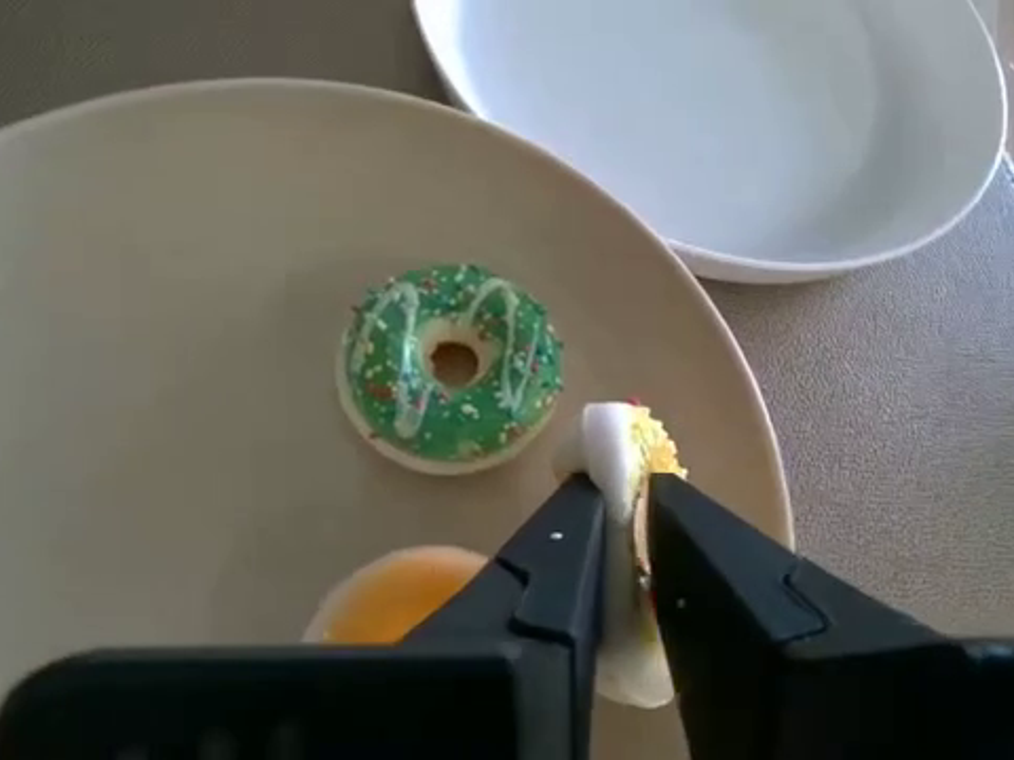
Looking at this photo, what's the depth of the yellow-iced donut located at column 628, row 457, in cm? Digits only.
=> 10.3
gripper aperture needed for the green donut located at column 451, row 364, in cm? Digits only.
=> 4.8
Depth to the green donut located at column 451, row 364, please. Answer in cm. Digits only.
=> 15.8
